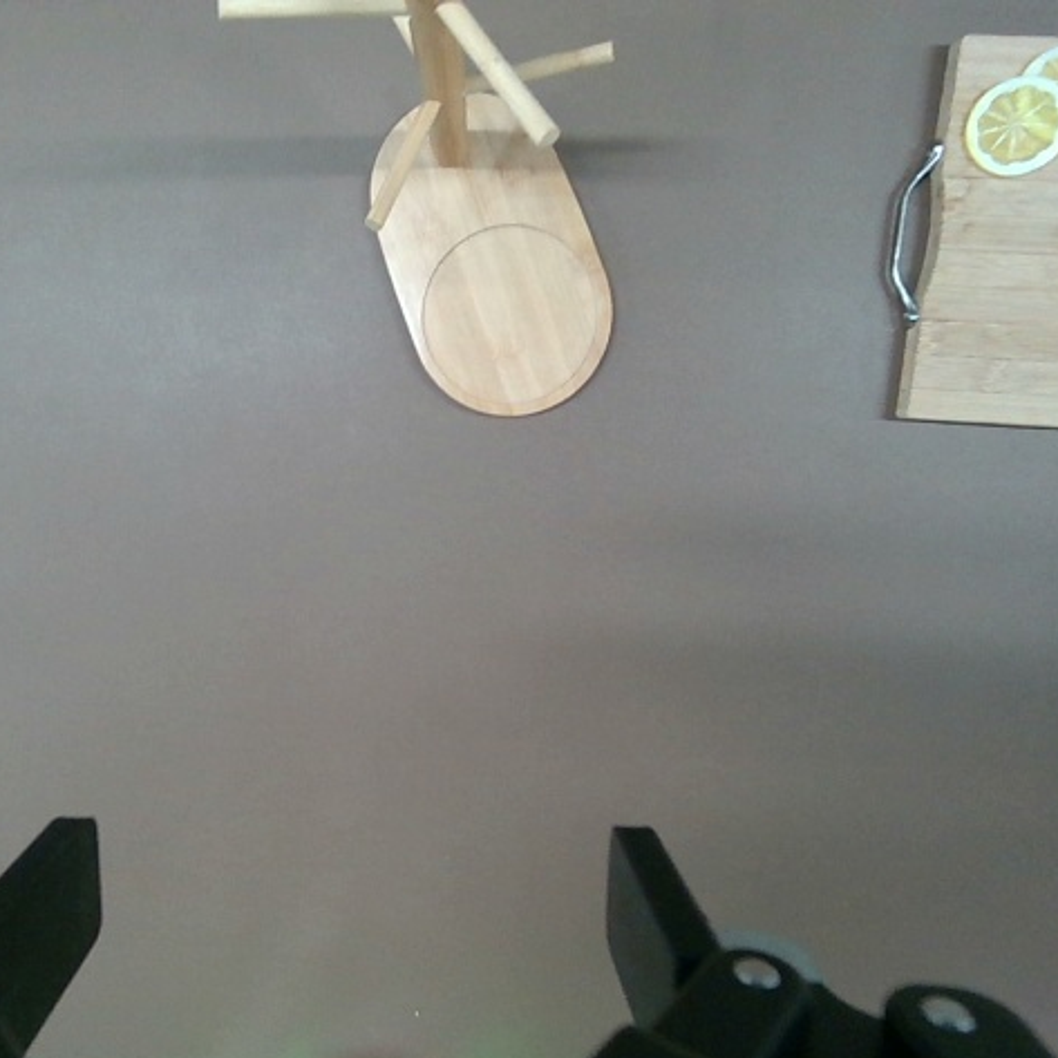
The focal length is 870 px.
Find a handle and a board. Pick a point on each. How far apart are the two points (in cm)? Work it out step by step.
Handle: pixel (936, 150), depth ≈ 55.5 cm
Board: pixel (488, 247), depth ≈ 58.5 cm
Gap across the image ≈ 29.2 cm
Depth gap = 58.5 - 55.5 = 3.0 cm
Straight-line distance = sqrt(gap across the image^2 + depth gap^2) = sqrt(29.2^2 + 3.0^2) = 29.4 cm
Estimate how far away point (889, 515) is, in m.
0.604
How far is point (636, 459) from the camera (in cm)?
61.0
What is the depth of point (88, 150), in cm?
60.3
